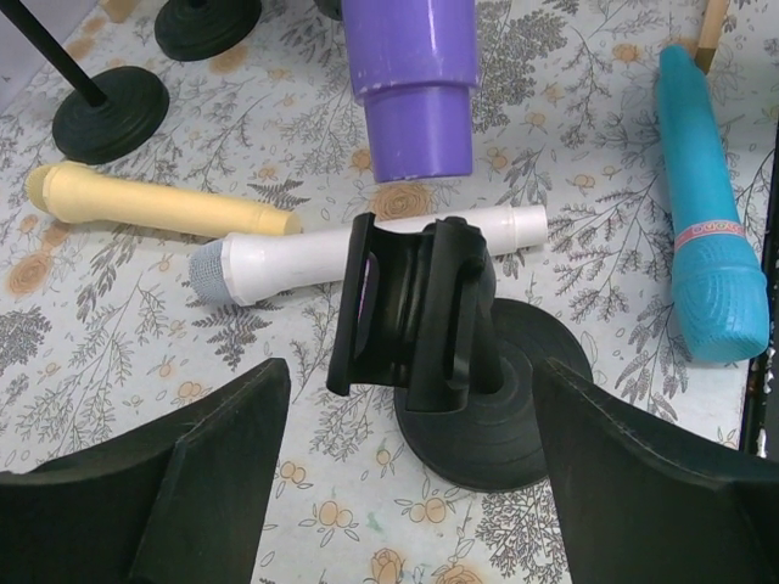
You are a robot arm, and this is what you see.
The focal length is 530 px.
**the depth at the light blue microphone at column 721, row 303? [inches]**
10.2

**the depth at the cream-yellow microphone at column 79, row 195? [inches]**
15.7

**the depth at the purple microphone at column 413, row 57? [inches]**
4.4

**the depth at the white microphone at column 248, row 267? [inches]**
13.1

